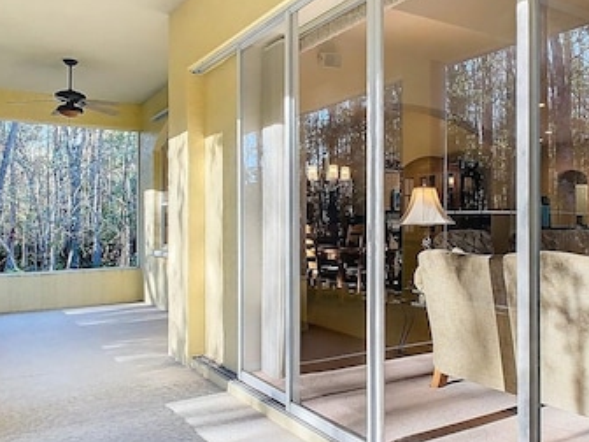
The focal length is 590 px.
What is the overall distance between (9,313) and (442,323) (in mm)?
7306

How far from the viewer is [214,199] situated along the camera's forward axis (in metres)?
5.11

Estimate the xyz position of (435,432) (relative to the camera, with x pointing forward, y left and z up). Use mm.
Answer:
(3024, -754, -1123)

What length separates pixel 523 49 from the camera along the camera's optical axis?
6.75 feet

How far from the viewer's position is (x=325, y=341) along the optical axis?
376 cm

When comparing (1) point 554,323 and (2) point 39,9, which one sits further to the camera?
(2) point 39,9

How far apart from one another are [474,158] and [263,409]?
2.21m

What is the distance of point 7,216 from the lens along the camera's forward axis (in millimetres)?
9081

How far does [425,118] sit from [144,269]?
24.9 feet

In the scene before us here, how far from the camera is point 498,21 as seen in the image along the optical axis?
2.48 m

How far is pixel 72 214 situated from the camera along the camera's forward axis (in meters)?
9.50

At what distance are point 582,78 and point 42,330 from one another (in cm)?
674

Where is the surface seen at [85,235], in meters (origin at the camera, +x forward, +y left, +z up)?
(9.59, 3.16, -0.25)

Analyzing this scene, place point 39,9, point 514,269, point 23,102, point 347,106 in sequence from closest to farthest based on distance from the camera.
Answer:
point 514,269 < point 347,106 < point 39,9 < point 23,102

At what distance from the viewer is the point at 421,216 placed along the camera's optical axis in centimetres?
309

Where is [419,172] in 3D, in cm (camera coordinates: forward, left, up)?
(302, -66, 25)

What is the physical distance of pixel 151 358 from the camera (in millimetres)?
5718

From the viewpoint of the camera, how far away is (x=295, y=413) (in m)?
3.58

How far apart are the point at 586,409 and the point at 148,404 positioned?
9.68 feet

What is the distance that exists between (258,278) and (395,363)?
59.3 inches

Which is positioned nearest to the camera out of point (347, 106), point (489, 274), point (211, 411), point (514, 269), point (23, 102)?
point (514, 269)

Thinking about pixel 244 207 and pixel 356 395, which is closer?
pixel 356 395

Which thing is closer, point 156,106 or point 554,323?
point 554,323
